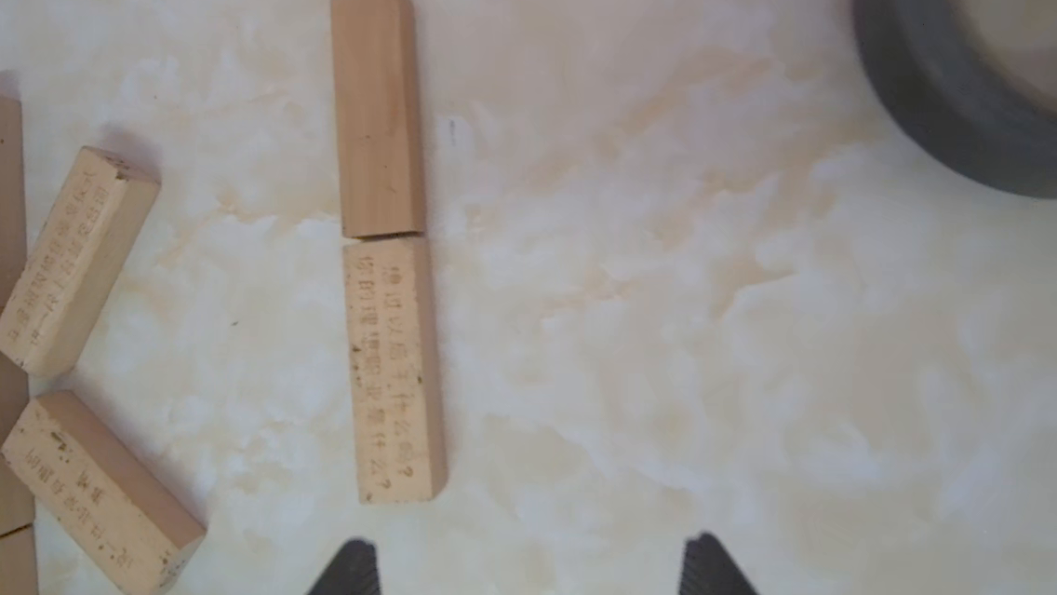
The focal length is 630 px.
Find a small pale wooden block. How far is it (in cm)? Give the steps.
Position in the image: (106, 498)
Edge pixels: (23, 415), (178, 575)
Apparent size = √((178 - 23)² + (575 - 415)²) = 223 px
True size ≈ 7.7 cm
Distance from the camera = focal length × true size / apparent size = 630 × 7.7 / 223 = 21.8 cm
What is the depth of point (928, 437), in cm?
17.6
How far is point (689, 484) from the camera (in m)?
0.188
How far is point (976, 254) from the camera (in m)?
0.177
